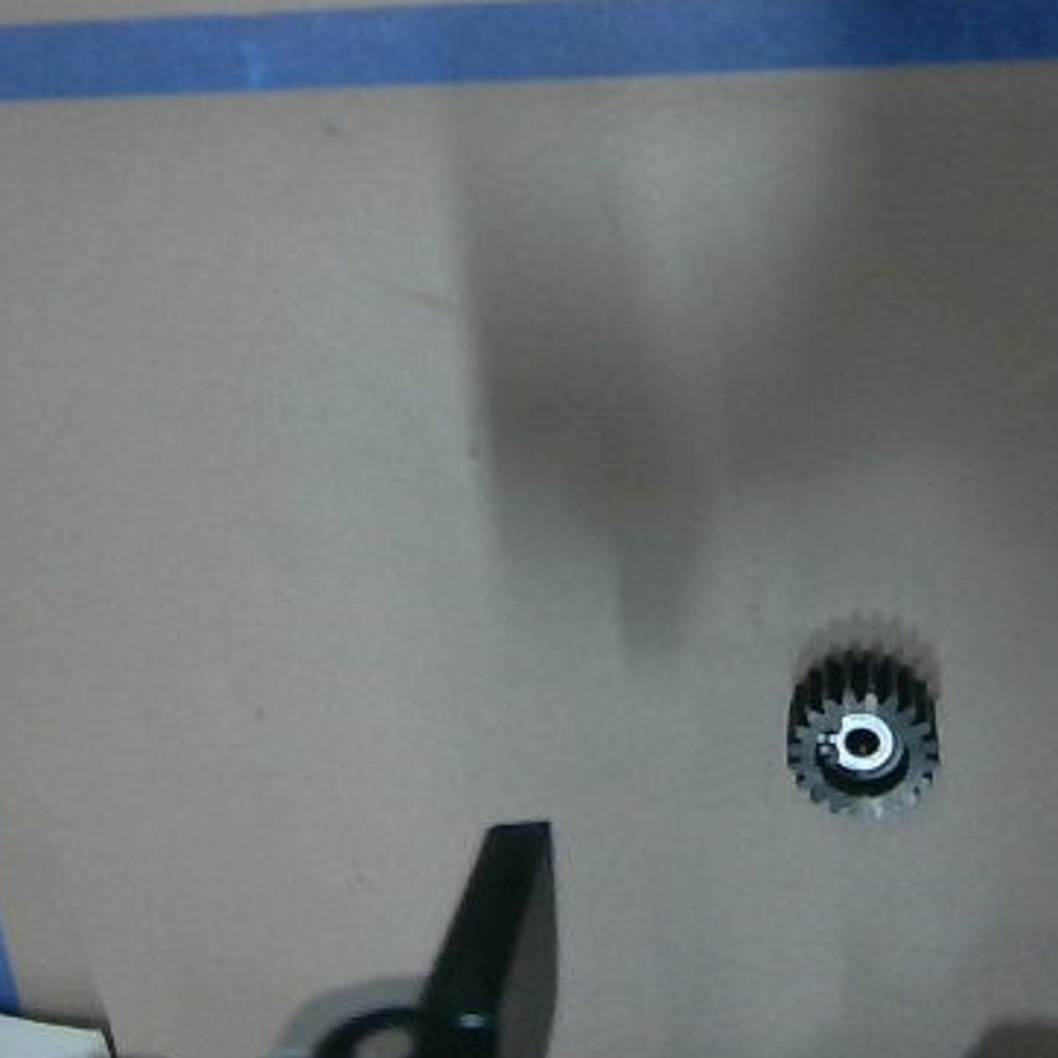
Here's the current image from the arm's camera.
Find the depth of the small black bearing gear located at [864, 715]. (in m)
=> 0.193
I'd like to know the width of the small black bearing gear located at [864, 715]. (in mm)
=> 22
